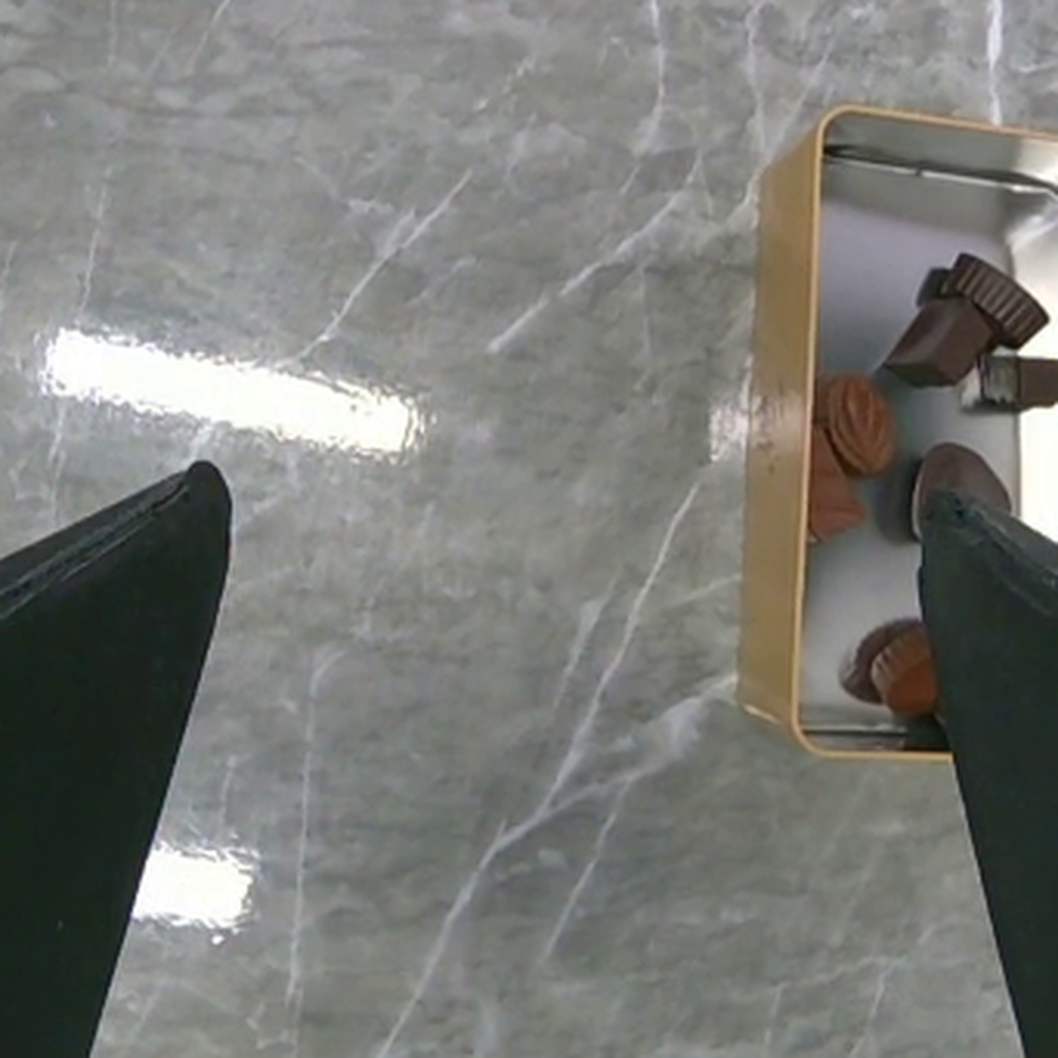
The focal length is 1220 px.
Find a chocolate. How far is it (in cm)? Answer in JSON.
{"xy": [858, 419], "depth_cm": 38.6}
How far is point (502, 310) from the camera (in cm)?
38.4
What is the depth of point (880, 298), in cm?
41.0
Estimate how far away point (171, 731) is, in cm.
13.3
